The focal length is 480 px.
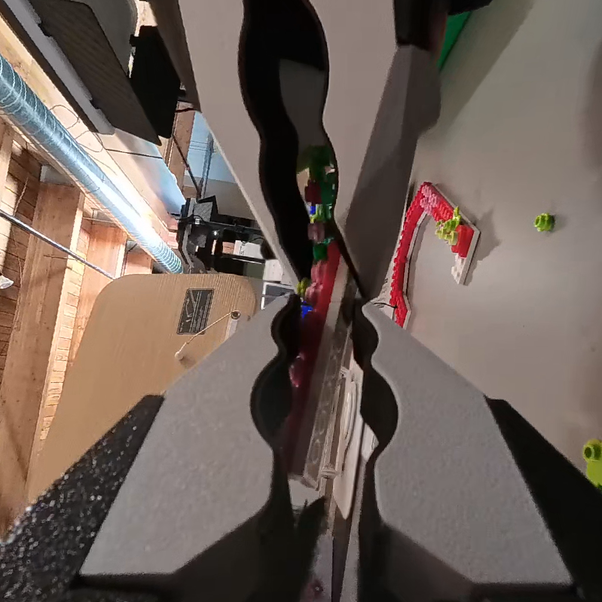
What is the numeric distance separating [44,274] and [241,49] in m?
5.139

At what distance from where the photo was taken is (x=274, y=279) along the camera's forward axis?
4956 millimetres

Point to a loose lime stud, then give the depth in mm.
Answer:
(543,220), 192 mm

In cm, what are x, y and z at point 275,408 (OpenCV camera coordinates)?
(-0.5, 2.4, 10.3)

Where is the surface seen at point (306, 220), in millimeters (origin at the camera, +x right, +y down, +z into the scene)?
(3, -24, 155)

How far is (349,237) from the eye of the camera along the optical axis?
136 millimetres

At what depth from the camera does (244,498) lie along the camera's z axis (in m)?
0.072

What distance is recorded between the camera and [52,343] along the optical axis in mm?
4591

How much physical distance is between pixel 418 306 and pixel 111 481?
33.0cm

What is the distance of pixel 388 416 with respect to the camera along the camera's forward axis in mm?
92

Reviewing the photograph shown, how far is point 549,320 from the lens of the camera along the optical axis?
0.180 meters

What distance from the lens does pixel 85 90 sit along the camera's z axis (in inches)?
25.17

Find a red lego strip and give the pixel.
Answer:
[321, 374]

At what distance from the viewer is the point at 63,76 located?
608 millimetres
